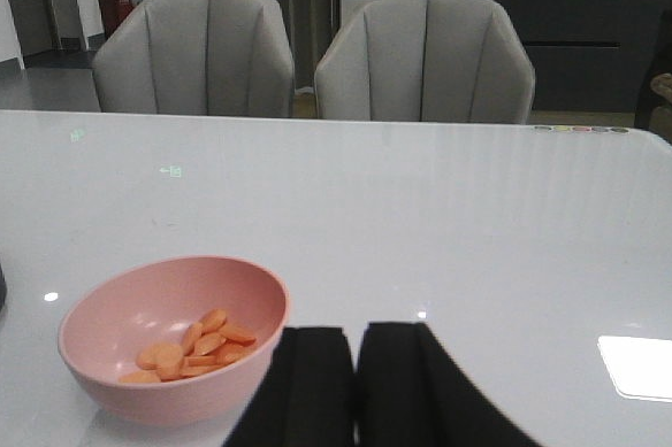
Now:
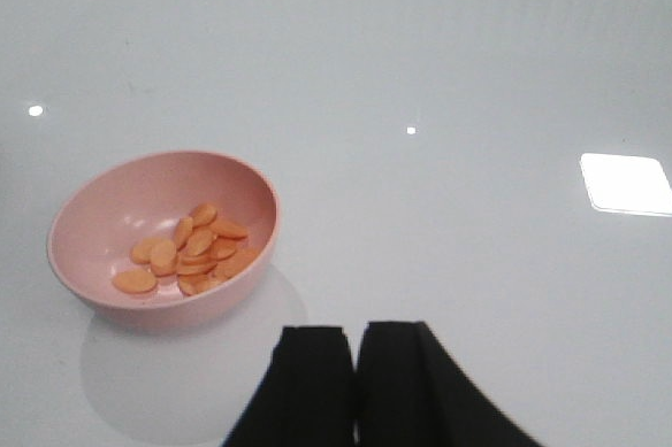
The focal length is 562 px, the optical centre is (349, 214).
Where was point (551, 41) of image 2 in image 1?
[549, 188]
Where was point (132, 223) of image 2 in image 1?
[144, 323]
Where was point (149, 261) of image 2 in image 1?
[155, 365]
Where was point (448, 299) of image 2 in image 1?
hidden
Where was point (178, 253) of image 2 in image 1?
[185, 357]
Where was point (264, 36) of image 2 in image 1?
[283, 183]
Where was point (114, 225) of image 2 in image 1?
[126, 326]
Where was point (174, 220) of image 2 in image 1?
[184, 324]
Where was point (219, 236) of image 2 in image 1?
[227, 339]
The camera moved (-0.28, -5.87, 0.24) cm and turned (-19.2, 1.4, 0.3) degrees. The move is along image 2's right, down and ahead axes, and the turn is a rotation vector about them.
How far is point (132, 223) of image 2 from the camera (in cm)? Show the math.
Same point in image 1: (144, 323)
Lens distortion: small
Without the rotation = (144, 323) rotated by (19.2, -1.4, -0.3) degrees = (130, 134)
Shift in y = 134 - 223 = -89 px
Pixels from centre = 134 - 214 = -80 px
Depth = (focal length · move down - pixels from centre · move ahead) / shift = (562 · (-5.87) - (-80) · 0.24) / (-89) = (-3298.94 - (-19.2)) / (-89) = -3279.74 / (-89) = 36.9 cm
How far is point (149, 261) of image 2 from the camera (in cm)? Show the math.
Same point in image 1: (155, 365)
Lens distortion: small
Without the rotation = (155, 365) rotated by (19.2, -1.4, -0.3) degrees = (146, 175)
Shift in y = 175 - 261 = -86 px
Pixels from centre = 175 - 214 = -39 px
Depth = (focal length · move down - pixels from centre · move ahead) / shift = (562 · (-5.87) - (-39) · 0.24) / (-86) = (-3298.94 - (-9.36)) / (-86) = -3289.58 / (-86) = 38.3 cm
